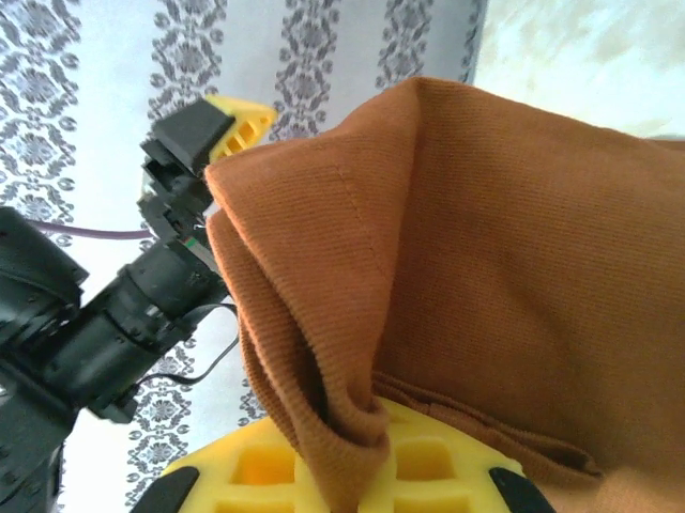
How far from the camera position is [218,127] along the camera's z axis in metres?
0.219

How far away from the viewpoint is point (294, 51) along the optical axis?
19.95 inches

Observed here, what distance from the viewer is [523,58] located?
18.21 inches

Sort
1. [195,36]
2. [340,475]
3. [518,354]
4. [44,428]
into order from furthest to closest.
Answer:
[195,36], [44,428], [518,354], [340,475]

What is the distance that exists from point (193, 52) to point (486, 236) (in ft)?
1.539

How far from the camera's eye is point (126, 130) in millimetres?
448

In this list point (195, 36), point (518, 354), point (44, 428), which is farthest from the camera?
point (195, 36)

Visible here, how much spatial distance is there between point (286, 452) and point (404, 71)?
584 mm

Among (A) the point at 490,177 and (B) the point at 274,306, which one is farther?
(A) the point at 490,177

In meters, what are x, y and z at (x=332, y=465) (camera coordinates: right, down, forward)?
(-0.001, 0.028, 0.057)

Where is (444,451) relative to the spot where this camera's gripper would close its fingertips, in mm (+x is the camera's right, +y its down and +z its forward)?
(16, -4, -25)

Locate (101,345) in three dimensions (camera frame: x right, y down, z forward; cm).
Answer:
(-13.9, 4.9, 24.1)

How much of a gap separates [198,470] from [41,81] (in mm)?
482

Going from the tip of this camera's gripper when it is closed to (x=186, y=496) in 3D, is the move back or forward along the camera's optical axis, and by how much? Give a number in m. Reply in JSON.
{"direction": "back", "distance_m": 0.037}

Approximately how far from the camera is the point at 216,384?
0.547m

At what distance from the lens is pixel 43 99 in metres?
0.408

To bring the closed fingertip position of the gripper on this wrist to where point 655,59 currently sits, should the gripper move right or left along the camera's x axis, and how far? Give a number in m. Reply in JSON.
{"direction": "right", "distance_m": 0.257}

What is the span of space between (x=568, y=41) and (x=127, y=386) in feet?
1.609

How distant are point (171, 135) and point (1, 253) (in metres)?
0.112

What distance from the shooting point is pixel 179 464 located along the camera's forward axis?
64 mm

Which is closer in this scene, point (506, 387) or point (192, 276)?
point (506, 387)

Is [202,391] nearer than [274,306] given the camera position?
No

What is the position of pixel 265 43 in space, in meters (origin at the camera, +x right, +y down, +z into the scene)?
(-0.090, -0.256, 0.491)

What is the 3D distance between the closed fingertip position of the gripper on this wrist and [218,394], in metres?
0.506

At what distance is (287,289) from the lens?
0.197ft

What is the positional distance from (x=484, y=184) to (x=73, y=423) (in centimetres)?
25.1

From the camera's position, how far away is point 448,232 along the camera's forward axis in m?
0.105
